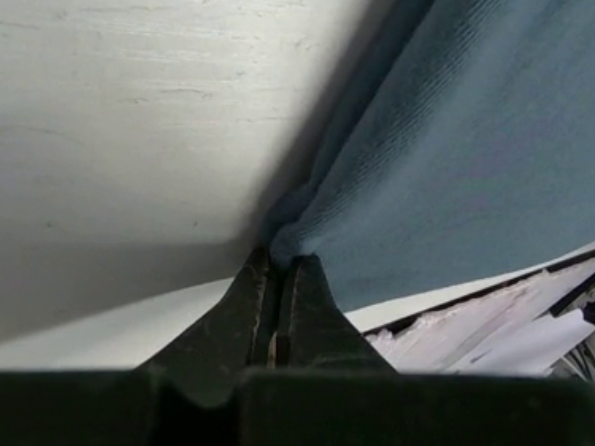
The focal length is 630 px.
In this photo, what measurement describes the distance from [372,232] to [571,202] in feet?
0.427

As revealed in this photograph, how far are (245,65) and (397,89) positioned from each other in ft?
0.110

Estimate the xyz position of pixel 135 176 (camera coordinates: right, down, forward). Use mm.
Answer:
(-27, -8, 105)

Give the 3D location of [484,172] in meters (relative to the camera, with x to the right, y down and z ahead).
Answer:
(0.055, -0.015, 0.180)

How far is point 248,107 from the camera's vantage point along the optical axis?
0.106 metres

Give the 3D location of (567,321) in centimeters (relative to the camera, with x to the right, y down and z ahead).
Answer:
(24.9, 9.0, 57.0)

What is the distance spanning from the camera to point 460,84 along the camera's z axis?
122 millimetres

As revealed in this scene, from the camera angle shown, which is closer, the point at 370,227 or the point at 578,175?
the point at 370,227

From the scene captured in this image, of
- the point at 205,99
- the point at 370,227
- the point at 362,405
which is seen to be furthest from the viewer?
the point at 370,227

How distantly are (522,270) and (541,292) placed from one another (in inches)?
2.67

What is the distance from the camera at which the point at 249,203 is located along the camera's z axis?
130 mm

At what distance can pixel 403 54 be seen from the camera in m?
0.113

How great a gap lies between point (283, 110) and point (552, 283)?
306 millimetres

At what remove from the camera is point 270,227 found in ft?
0.456

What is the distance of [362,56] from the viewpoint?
0.364ft

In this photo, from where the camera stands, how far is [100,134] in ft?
0.306

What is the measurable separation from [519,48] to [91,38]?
0.306 feet

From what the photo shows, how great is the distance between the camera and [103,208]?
0.107 m

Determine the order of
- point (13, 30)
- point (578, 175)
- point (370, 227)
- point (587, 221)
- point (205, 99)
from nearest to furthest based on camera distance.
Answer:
point (13, 30) < point (205, 99) < point (370, 227) < point (578, 175) < point (587, 221)

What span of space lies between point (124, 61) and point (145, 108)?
0.010 meters

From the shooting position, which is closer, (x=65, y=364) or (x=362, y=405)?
(x=362, y=405)

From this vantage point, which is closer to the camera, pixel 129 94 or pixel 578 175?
pixel 129 94

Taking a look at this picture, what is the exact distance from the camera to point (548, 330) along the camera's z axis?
1.839ft
